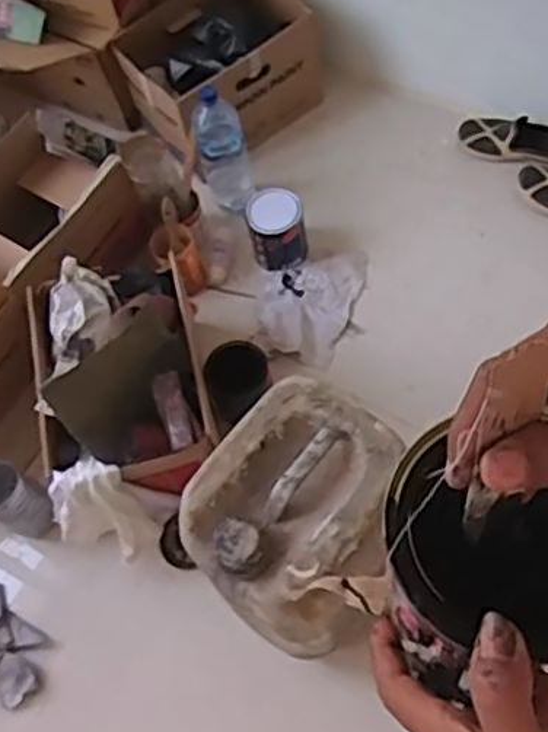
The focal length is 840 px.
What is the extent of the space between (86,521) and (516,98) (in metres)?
1.116

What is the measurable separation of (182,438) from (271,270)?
468mm

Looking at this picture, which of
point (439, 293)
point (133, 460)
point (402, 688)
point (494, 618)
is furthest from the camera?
point (439, 293)

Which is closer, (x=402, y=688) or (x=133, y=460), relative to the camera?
(x=402, y=688)

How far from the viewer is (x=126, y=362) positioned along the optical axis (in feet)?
3.957

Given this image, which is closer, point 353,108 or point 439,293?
point 439,293

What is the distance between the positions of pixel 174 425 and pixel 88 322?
0.692 ft

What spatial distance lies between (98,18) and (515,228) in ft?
2.934

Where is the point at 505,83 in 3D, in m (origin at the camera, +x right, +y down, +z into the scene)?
(0.450, -0.549, 1.575)

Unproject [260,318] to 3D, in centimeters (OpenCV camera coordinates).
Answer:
(-2.5, -8.8, 154.3)

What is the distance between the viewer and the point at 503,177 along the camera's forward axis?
5.246 feet

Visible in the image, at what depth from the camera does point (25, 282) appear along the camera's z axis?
4.413ft

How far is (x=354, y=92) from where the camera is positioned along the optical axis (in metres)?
1.719

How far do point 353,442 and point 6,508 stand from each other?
1.899ft

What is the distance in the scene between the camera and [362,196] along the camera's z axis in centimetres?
162.4

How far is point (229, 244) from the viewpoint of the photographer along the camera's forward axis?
5.399 feet

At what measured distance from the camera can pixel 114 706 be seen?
1.352m

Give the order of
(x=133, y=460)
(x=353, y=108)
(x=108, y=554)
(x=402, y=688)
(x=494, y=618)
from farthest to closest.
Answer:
1. (x=353, y=108)
2. (x=108, y=554)
3. (x=133, y=460)
4. (x=402, y=688)
5. (x=494, y=618)

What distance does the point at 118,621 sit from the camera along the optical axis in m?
1.384

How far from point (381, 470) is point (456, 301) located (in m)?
0.604

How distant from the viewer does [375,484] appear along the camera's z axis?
1005mm

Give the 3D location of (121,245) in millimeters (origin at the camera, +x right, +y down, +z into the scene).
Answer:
(-265, -211, 1465)

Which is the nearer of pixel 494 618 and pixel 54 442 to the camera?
pixel 494 618
